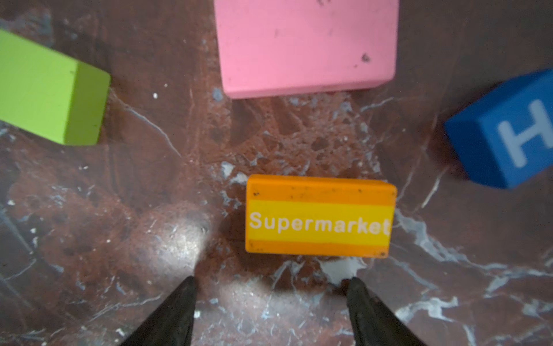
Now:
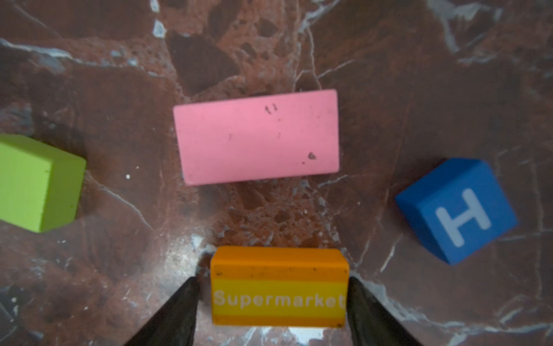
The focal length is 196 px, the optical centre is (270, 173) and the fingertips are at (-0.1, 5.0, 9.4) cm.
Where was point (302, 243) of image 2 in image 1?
[340, 174]
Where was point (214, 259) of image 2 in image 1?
[250, 180]
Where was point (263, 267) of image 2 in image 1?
[304, 187]
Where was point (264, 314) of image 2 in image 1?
[302, 240]
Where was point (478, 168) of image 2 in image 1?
[549, 78]
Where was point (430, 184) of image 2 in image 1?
[489, 101]
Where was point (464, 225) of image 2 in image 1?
[528, 142]
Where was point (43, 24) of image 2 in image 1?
out of view
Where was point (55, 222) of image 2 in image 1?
[78, 139]
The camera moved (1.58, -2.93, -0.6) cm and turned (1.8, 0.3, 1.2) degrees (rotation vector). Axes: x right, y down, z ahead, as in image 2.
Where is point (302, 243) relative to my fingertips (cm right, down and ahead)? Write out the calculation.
Same point in image 1: (340, 174)
Lens distortion: small
Corrected for the turn = (340, 174) rotated by (-1.8, -0.3, -1.2) degrees = (339, 179)
Parallax in y = 179 − 243 = -64 px
Pixels from centre = 179 − 173 = 6 px
Depth = (focal length × move down − pixels from centre × move ahead) ÷ parallax = (196 × (-2.93) − 6 × (-0.6)) ÷ (-64) = (-574.28 − (-3.6)) ÷ (-64) = -570.68 ÷ (-64) = 8.9 cm
Right of the camera ≈ 1.5 cm
Down from the camera ≈ 3.0 cm
Offset = (right, down, depth) − fingertips = (1.5, 3.0, 8.9) − (-0.1, 5.0, 9.4) = (1.6, -2.0, -0.5) cm
Between the fingers? no
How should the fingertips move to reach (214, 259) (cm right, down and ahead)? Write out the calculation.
Same point in image 1: (250, 180)
Lens distortion: small
Corrected for the turn = (250, 180) rotated by (-1.8, -0.3, -1.2) degrees = (249, 187)
Parallax in y = 187 − 259 = -72 px
Pixels from centre = 187 − 173 = 14 px
Depth = (focal length × move down − pixels from centre × move ahead) ÷ parallax = (196 × (-2.93) − 14 × (-0.6)) ÷ (-72) = (-574.28 − (-8.4)) ÷ (-72) = -565.88 ÷ (-72) = 7.9 cm
Right of the camera ≈ -2.2 cm
Down from the camera ≈ 3.2 cm
Offset = (right, down, depth) − fingertips = (-2.2, 3.2, 7.9) − (-0.1, 5.0, 9.4) = (-2.1, -1.8, -1.5) cm
Between the fingers? no
